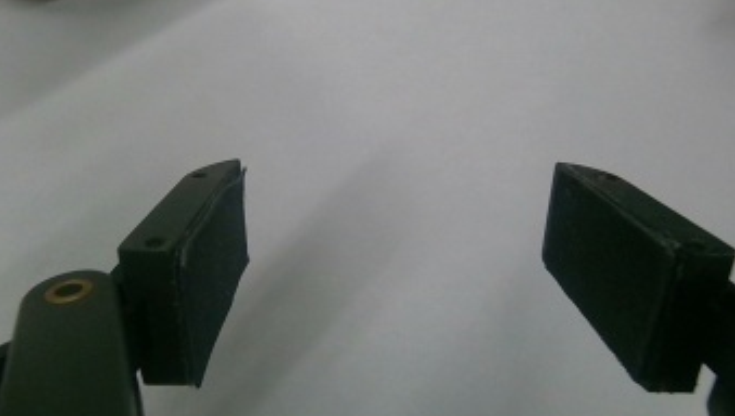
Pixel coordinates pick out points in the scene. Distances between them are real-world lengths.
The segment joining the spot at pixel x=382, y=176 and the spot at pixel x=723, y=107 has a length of 173 millimetres.
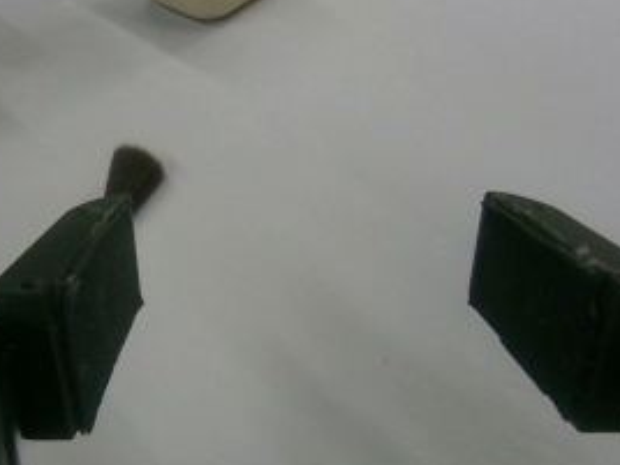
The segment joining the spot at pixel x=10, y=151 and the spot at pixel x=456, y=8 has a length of 266 millimetres.
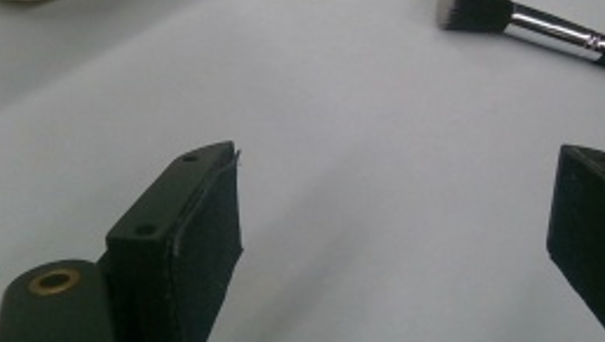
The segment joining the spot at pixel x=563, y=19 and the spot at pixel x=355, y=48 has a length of 97 millimetres.
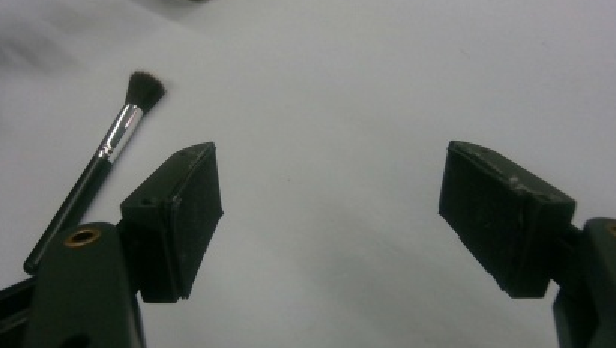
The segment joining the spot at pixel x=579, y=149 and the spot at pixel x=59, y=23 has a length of 468 millimetres.
